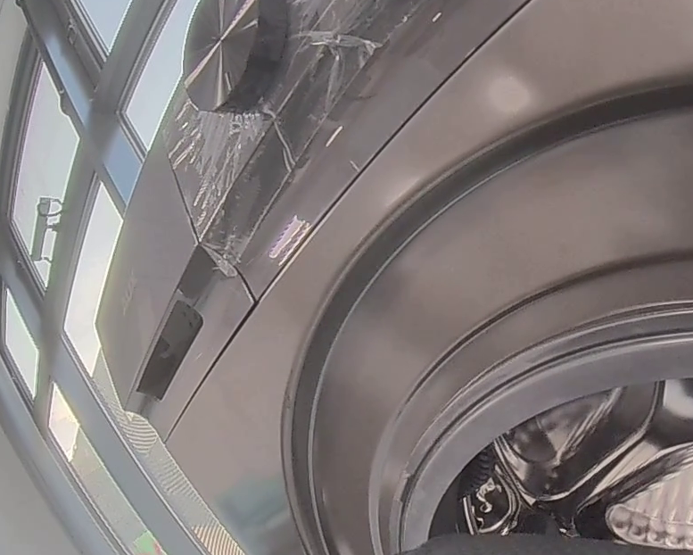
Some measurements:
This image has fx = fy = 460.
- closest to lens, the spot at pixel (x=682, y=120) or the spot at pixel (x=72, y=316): The spot at pixel (x=682, y=120)
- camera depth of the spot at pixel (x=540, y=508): 0.49 m
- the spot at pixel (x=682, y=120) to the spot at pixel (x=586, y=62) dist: 0.03 m
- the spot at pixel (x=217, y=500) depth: 0.33 m
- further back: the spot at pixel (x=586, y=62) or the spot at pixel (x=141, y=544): The spot at pixel (x=141, y=544)
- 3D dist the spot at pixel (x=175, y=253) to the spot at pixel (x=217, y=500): 0.20 m
